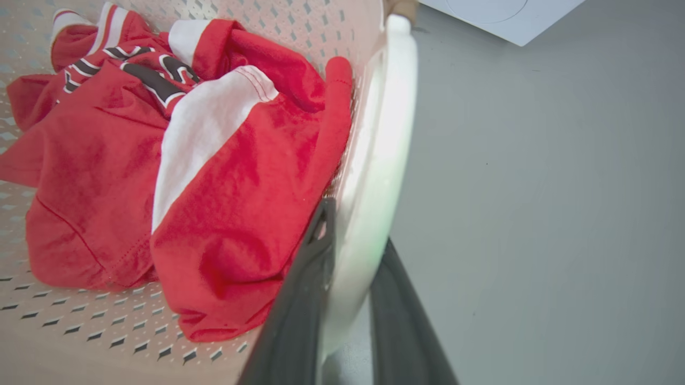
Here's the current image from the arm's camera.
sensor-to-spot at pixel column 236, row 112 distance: 7 inches
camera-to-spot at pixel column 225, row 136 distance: 7 inches
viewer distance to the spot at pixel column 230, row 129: 7 inches
